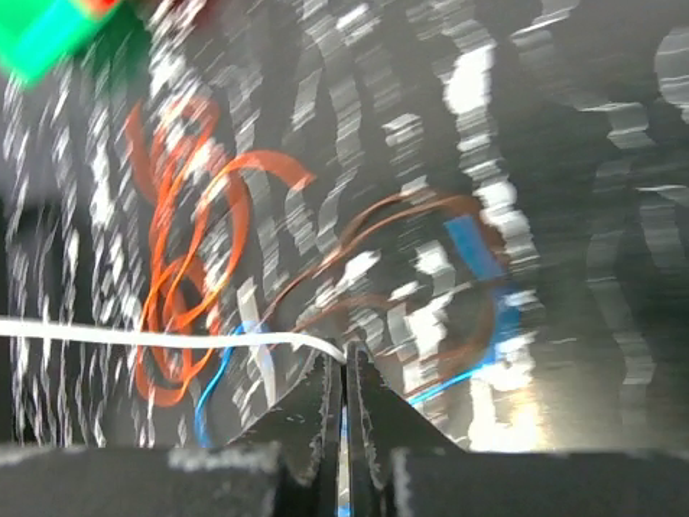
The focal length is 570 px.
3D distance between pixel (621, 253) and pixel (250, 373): 8.3 in
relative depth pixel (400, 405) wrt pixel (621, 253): -4.2 in
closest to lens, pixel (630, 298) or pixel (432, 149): Pixel (630, 298)
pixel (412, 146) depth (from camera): 10.6 in
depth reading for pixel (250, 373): 12.9 in
